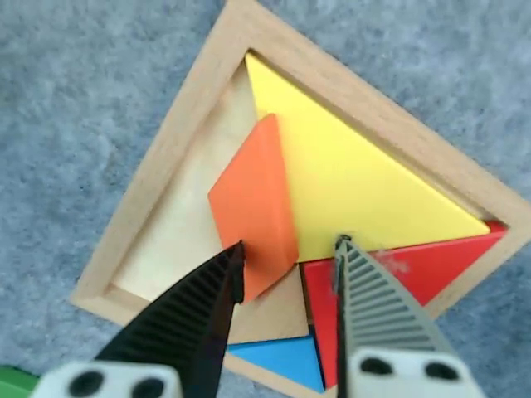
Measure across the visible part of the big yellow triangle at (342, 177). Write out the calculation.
Physical span ≈ 3.9 cm
Edge pixels: (297, 240), (369, 141)
Span in the image = √((369 - 297)² + (240 - 141)²) = 122 px
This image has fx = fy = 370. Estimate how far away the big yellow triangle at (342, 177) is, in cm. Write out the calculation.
Distance from the camera = focal length · physical span / span in the image = 370 · 3.9 / 122 = 11.8 cm
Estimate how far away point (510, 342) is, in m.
0.150
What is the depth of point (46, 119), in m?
0.110
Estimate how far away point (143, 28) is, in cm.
9.7
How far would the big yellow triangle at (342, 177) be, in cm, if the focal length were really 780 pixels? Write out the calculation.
Distance from the camera = focal length · physical span / span in the image = 780 · 3.9 / 122 = 24.9 cm
